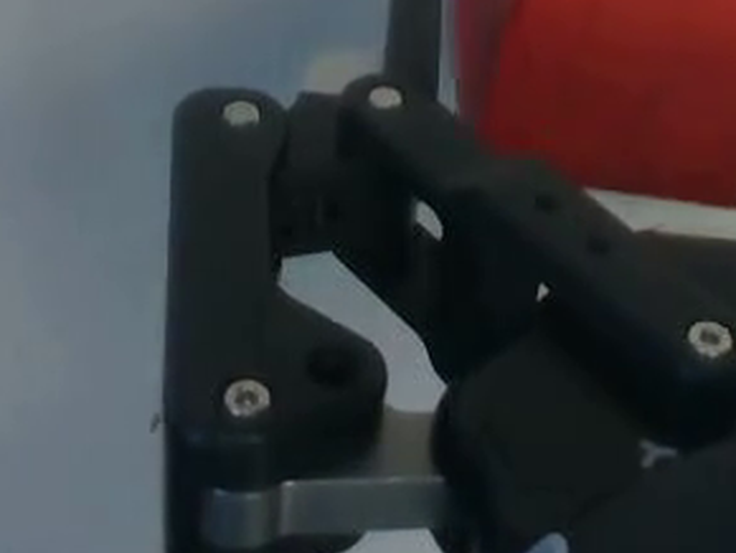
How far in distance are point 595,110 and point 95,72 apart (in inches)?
4.22

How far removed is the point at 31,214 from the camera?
32.5cm

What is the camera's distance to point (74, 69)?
300 mm

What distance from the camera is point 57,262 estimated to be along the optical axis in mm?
334

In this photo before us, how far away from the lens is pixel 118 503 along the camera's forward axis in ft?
1.279

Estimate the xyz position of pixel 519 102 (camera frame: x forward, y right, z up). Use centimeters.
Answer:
(23.8, 2.3, 2.7)

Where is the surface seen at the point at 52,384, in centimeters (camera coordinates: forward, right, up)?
(36.0, -7.1, -2.4)

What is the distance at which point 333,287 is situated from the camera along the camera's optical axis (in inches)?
13.41

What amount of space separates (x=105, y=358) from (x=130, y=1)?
97 mm

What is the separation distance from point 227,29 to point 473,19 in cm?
5.6

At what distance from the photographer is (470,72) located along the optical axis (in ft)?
0.839

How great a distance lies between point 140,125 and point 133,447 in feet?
0.319

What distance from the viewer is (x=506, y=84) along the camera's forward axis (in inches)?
9.27

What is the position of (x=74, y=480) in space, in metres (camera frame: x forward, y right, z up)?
(0.384, -0.070, -0.049)

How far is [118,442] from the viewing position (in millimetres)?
374

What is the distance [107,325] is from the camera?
34.7 cm
